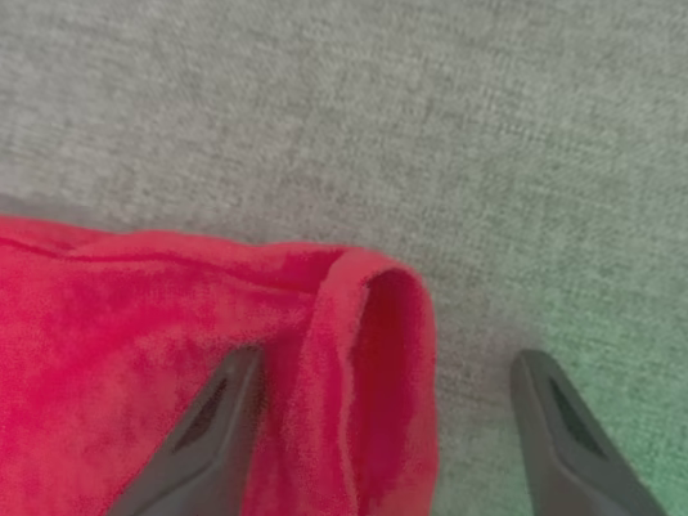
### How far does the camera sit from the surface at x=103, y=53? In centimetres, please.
11.1 cm from the camera.

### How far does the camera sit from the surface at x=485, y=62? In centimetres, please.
10.8 cm from the camera.

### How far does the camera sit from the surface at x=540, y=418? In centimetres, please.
8.5 cm from the camera.

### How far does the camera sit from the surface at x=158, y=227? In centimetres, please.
10.7 cm from the camera.

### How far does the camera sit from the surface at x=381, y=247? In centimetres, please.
10.4 cm from the camera.

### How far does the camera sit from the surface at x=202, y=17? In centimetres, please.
11.1 cm from the camera.

